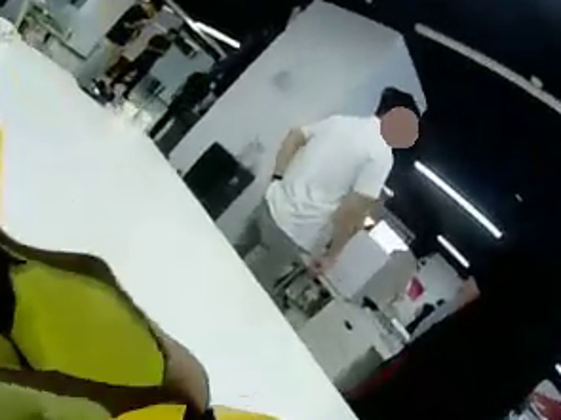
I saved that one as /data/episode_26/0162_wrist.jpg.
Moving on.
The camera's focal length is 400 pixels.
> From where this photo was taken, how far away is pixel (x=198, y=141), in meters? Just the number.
3.30
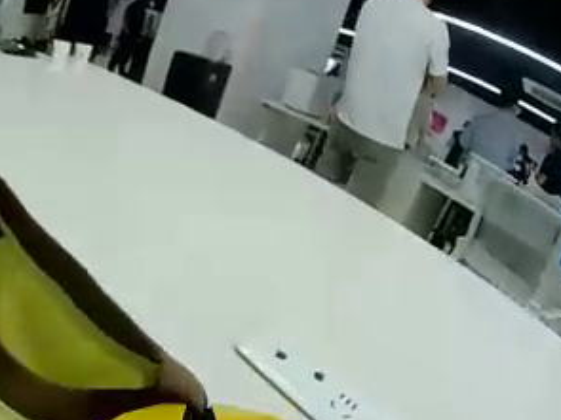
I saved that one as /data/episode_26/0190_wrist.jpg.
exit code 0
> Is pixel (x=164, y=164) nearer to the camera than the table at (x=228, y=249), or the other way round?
table at (x=228, y=249)
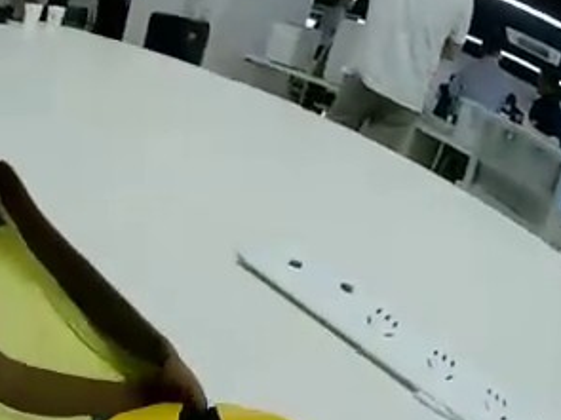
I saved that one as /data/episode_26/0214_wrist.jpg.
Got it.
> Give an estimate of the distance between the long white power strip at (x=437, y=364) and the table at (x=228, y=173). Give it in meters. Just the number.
0.22
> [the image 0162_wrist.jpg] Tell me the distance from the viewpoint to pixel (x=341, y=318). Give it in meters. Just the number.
2.34
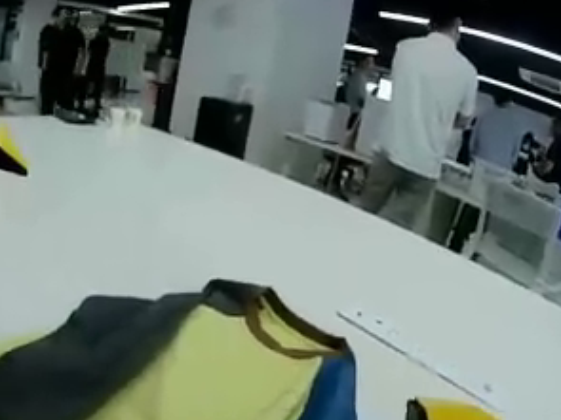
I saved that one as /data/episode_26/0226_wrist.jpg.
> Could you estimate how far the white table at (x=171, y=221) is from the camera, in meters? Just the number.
0.75
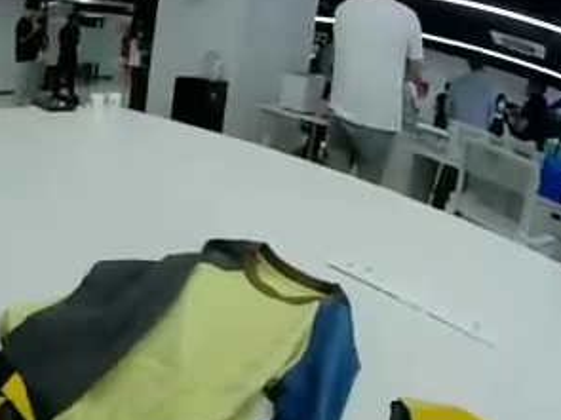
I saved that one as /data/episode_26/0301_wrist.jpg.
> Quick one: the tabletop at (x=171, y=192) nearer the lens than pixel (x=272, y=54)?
Yes.
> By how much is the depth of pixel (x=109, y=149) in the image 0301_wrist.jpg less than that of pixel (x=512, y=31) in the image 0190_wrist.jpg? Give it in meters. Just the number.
2.57
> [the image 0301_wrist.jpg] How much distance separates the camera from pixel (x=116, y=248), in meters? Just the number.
0.53
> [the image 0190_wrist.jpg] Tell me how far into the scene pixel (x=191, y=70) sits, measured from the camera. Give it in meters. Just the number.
2.52
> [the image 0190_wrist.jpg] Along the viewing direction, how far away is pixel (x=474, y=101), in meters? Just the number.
5.26
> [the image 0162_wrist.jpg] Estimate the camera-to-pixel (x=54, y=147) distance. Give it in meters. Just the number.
0.76
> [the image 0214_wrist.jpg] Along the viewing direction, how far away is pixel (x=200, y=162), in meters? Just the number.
0.34
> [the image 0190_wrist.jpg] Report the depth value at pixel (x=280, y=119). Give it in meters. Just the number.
3.08
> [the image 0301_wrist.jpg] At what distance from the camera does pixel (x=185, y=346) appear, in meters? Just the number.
0.36
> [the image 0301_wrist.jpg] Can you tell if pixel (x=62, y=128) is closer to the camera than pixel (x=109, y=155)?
No.
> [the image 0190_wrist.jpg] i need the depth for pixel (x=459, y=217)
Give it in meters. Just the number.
2.12
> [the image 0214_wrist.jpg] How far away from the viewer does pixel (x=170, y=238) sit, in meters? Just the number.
0.22
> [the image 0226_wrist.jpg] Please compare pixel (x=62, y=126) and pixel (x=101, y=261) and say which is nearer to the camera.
pixel (x=101, y=261)
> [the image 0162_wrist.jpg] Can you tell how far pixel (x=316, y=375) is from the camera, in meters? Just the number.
0.93
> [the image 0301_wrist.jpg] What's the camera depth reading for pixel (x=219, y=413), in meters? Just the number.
0.27
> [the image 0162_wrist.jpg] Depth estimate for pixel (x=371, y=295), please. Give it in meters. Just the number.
3.02
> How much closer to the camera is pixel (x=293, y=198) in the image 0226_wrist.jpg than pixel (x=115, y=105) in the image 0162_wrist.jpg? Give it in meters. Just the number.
0.44
